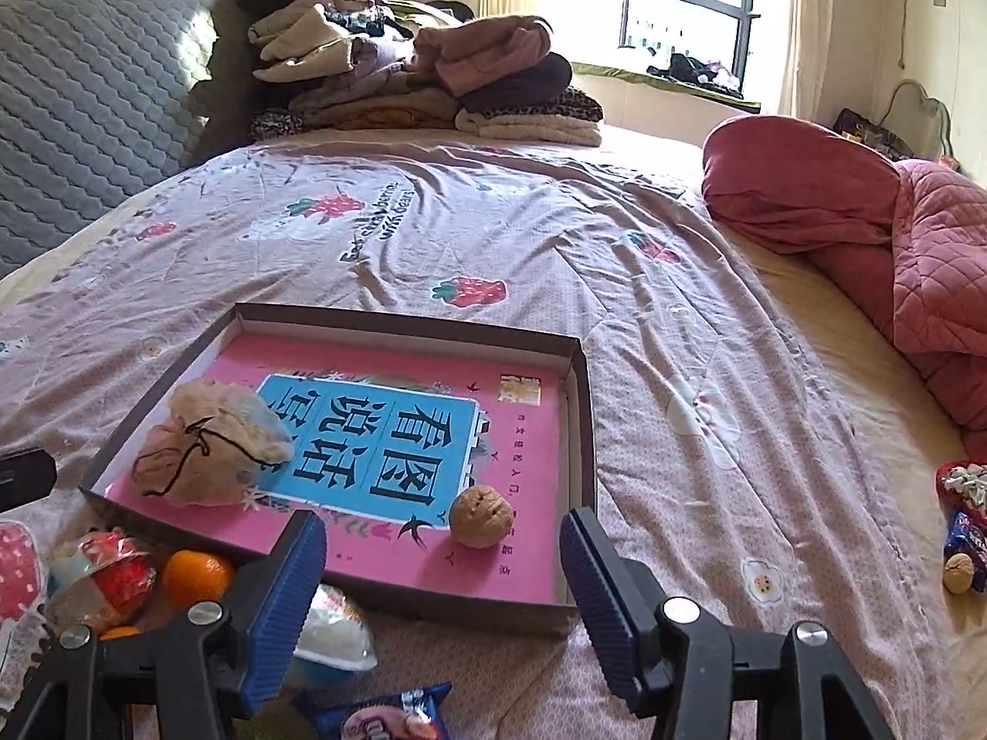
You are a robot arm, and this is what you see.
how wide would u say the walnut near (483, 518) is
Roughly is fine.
My estimate is 3 centimeters.
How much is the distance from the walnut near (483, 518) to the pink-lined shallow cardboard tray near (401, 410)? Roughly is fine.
Around 12 centimeters.
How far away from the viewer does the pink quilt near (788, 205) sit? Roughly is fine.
That's 58 centimeters.
